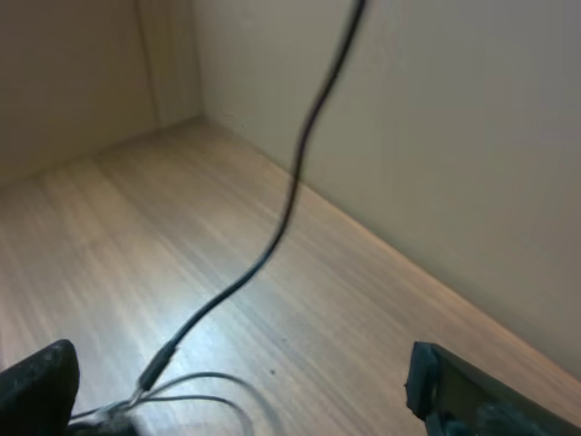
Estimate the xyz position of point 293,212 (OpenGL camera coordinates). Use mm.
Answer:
(3, 9, -661)

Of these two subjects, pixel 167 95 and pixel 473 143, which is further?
pixel 167 95

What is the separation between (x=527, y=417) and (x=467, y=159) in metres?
0.44

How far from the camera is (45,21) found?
61.1 centimetres

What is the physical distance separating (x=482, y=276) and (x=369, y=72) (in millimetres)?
295

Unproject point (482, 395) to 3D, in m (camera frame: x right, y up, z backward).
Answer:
(0.034, -0.032, -0.074)

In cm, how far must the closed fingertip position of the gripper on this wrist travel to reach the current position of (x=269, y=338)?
40.7

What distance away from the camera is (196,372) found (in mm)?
447

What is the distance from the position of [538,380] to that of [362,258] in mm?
243

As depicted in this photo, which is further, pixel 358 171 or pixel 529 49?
pixel 358 171

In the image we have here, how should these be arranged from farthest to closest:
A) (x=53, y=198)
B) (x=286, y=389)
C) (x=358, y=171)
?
(x=53, y=198) → (x=358, y=171) → (x=286, y=389)

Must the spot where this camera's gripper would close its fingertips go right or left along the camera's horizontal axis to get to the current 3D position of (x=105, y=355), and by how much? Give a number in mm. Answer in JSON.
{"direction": "left", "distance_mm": 215}

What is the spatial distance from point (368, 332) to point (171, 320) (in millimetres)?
250

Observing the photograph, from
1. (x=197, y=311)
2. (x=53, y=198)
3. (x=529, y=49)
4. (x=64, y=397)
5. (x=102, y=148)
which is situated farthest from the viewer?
(x=102, y=148)

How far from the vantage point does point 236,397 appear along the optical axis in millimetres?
428

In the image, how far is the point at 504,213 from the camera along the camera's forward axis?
0.46 m

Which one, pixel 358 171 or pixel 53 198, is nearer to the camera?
pixel 358 171

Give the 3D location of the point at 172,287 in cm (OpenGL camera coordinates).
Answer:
(-16.6, -9.7, -53.5)

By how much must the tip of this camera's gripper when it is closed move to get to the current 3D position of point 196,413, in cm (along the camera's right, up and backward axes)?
(-9.1, -17.6, -31.9)

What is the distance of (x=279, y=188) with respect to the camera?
708 mm

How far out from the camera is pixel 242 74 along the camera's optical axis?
72.9 centimetres

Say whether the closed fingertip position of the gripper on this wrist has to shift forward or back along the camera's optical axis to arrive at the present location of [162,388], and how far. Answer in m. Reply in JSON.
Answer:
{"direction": "forward", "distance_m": 0.336}

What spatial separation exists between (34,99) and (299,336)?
0.61 meters

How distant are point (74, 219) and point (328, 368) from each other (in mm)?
477

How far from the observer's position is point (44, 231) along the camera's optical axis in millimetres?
607

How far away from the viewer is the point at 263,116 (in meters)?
0.73

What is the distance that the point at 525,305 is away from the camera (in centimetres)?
48.9
